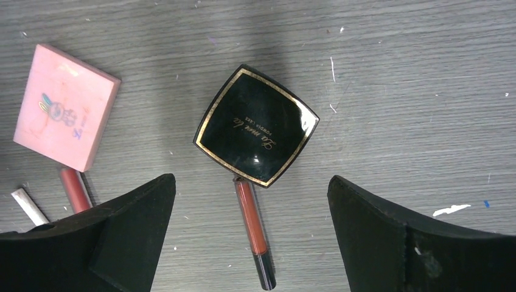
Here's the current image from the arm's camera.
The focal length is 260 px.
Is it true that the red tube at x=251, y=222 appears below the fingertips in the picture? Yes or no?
yes

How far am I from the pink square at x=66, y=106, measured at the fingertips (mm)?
136

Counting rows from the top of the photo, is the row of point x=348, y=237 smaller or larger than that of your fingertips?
larger

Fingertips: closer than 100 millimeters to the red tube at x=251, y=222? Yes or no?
yes

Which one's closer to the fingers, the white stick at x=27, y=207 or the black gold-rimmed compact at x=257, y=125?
black gold-rimmed compact

